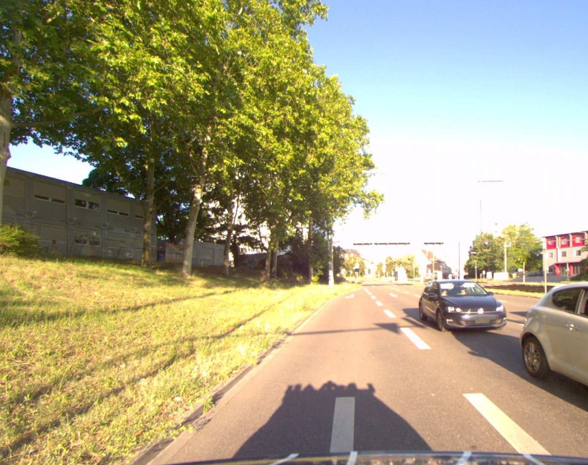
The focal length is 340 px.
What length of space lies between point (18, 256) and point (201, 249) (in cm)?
2756

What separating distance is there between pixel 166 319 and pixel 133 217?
25444 mm

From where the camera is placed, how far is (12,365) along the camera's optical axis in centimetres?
556

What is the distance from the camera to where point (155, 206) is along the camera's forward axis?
117 feet

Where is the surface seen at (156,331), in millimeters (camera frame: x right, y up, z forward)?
(-3361, -2532, 8997)

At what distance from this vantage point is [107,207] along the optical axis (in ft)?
104

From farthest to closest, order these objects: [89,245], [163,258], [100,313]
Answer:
1. [163,258]
2. [89,245]
3. [100,313]

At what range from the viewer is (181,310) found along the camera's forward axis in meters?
12.4

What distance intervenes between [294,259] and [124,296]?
48514 mm

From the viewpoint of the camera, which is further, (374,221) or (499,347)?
(374,221)

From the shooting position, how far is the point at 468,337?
8.05 m

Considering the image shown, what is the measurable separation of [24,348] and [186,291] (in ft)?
35.3

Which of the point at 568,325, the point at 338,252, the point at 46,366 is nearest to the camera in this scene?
the point at 568,325

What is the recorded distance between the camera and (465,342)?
7.52 meters

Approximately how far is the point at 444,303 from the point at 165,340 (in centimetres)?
703

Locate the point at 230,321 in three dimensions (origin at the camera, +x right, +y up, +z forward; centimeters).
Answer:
(-211, -312, 1198)

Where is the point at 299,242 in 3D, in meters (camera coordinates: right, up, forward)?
(1.34, -1.54, 51.53)

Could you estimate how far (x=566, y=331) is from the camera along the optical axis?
3492mm

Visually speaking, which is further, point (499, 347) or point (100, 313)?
point (100, 313)

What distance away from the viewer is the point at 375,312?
51.1ft

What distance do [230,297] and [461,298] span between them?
11.7m

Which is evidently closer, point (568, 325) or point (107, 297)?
point (568, 325)

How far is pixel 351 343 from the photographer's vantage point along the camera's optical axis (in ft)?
27.0
